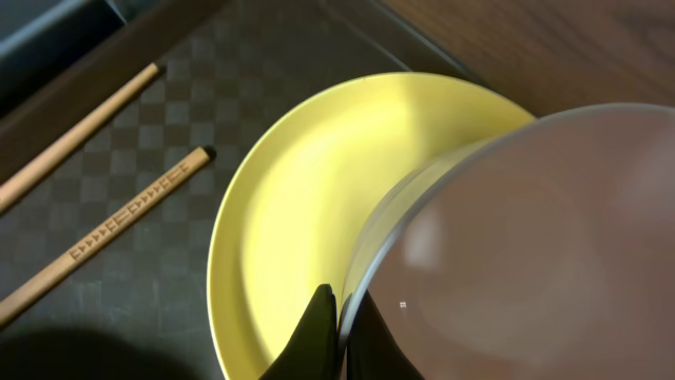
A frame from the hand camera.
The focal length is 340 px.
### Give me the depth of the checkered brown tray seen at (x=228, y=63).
Estimated at 18.6 cm.

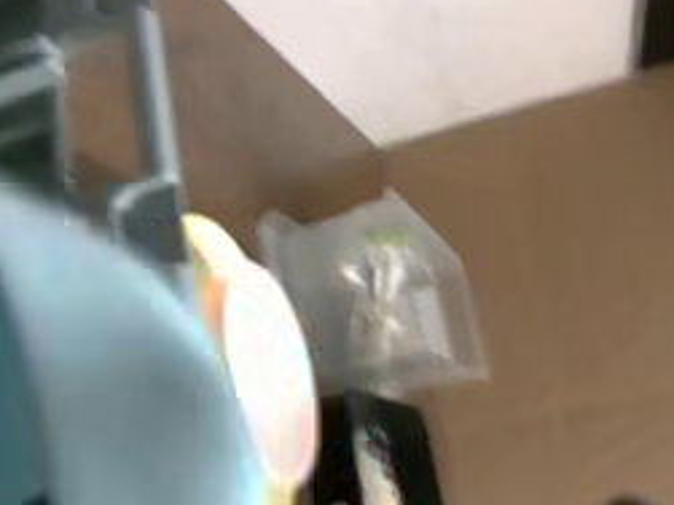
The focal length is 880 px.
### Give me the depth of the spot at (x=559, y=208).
Estimated at 117.5 cm.

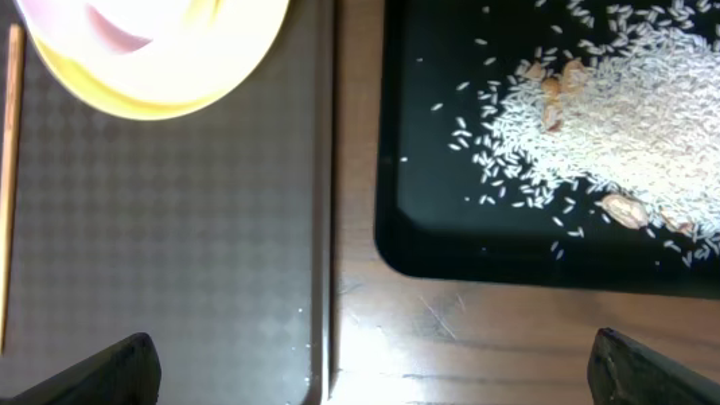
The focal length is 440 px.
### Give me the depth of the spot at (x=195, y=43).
Estimated at 28.6 cm.

